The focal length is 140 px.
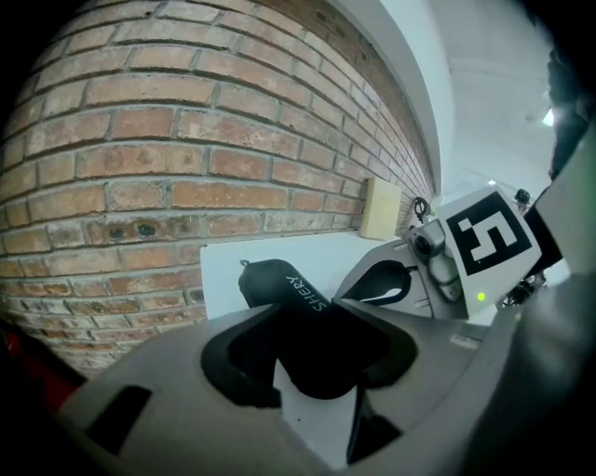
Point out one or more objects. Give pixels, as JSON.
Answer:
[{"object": "black glasses case", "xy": [275, 283]}]

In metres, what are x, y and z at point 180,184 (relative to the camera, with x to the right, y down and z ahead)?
(-0.201, -0.086, 0.184)

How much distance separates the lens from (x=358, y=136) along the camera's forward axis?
0.371 metres

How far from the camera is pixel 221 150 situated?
0.200 metres

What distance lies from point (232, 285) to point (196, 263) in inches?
5.50

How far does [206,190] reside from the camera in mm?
214

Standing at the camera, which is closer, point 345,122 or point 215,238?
point 215,238

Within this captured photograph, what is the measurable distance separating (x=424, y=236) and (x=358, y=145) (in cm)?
41.5

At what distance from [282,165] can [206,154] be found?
150 mm

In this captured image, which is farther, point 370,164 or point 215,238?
point 370,164

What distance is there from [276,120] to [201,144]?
0.147m

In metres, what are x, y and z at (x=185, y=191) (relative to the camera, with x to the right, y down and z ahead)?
(-0.196, -0.076, 0.194)

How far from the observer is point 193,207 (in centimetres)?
21.2

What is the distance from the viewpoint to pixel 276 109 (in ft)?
0.710

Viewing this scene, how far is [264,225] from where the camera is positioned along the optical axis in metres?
0.317

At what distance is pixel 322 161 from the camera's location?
0.336 metres

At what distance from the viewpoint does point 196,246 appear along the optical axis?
9.44 inches

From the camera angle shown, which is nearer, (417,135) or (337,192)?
(337,192)
